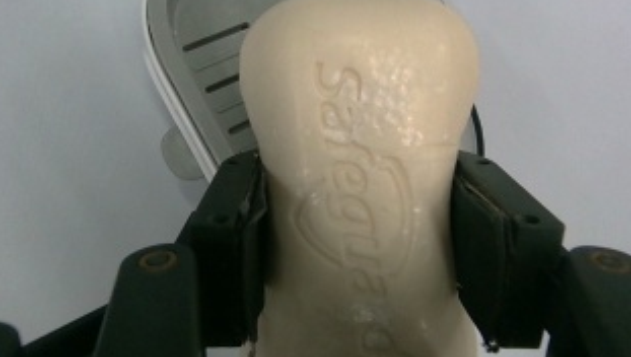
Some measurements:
Prompt: What's the distance to the grey soap dish @ (x=193, y=29) from the camera position, in millimeters? Answer in JSON.
Response: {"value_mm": 151}

Prompt: Tell me: point (x=455, y=7) or the cream soap bar @ (x=360, y=181), which is nearer the camera? Answer in JSON.
Response: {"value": "cream soap bar @ (x=360, y=181)"}

Prompt: Depth estimate for point (x=165, y=19), please. (Unit: millimeters) Answer in JSON.
Response: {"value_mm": 138}

